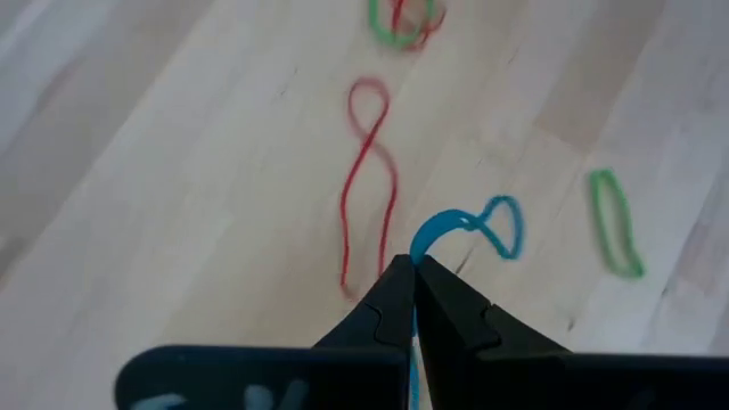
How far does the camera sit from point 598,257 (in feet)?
0.848

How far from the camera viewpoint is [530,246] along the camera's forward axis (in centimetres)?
25.4

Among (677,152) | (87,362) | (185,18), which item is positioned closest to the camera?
(87,362)

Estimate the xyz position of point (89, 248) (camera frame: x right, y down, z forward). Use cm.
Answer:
(-17.2, 2.4, 22.6)

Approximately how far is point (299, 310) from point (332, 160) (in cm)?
10.0

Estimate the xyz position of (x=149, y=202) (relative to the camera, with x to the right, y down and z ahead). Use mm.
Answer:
(-139, -5, 233)

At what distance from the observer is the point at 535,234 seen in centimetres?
25.6

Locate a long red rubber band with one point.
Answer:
[370,183]

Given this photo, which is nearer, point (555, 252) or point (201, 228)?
point (201, 228)

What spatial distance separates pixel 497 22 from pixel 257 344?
27.9 cm

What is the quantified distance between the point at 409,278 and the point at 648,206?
265mm

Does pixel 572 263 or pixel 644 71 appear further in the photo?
pixel 644 71

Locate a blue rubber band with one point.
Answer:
(424, 244)

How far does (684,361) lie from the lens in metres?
0.034

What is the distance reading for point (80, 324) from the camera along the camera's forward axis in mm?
221

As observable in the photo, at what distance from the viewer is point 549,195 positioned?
26.0 cm

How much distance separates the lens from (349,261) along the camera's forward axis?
24.1 cm

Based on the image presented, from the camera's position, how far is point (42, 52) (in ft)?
0.775

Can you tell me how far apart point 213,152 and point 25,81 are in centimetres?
12.6
